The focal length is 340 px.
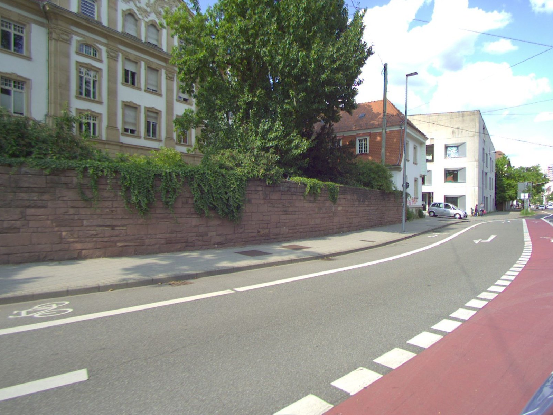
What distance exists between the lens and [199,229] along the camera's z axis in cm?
1108

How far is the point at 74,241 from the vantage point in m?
9.07

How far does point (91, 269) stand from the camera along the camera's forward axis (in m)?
7.97

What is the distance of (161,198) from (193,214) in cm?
116

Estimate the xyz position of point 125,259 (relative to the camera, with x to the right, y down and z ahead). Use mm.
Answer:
(-3973, 1310, 9180)

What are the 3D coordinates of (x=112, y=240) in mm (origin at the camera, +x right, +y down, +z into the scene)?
(-4477, 861, 9562)

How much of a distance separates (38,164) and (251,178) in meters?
6.27

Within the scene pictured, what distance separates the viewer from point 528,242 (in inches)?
550

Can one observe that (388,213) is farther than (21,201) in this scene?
Yes

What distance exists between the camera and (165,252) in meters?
10.3

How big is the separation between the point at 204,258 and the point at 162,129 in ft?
90.7

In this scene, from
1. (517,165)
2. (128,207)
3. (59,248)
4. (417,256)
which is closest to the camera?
(59,248)

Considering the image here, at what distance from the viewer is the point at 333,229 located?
55.2 feet

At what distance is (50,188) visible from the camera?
8774 mm

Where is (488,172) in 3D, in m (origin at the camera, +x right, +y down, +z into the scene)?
(34.46, -5.55, 54.47)

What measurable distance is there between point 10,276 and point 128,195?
10.8 feet

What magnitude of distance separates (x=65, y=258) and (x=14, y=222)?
1368mm

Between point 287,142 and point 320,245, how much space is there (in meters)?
6.45

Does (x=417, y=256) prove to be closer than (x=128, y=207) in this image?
No

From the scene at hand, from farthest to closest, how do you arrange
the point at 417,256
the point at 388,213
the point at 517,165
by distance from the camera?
the point at 517,165, the point at 388,213, the point at 417,256

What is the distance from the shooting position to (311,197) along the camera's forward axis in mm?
15132

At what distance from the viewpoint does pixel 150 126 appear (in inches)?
1314

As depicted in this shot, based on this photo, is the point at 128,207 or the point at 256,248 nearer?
the point at 128,207
